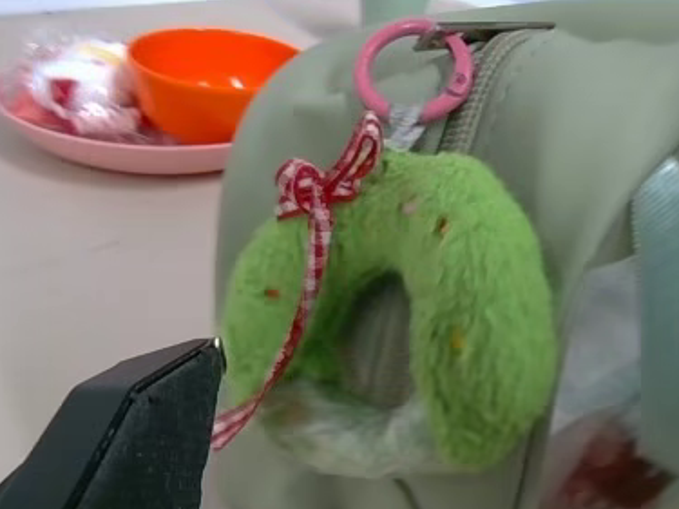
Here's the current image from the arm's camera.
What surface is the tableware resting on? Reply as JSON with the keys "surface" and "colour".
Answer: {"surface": "tabletop", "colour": "off-white"}
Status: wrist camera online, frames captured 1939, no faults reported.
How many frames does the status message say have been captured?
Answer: The status message says 1939 frames have been captured.
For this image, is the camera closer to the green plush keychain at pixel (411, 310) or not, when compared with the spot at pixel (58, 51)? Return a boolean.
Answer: true
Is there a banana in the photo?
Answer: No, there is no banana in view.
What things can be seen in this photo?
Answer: There is a green plush ring with a red and white checked ribbon, a pink ring clip, a pale green bag with a zipper, an orange bowl, a pink plate, a clear wrapped item and a dark gripper finger.
